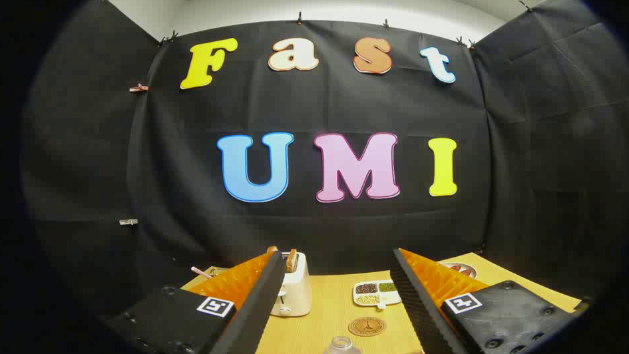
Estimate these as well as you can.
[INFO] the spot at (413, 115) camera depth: 0.843 meters
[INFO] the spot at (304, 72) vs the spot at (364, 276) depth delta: 0.124 meters
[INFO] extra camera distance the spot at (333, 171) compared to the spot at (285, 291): 0.360 meters
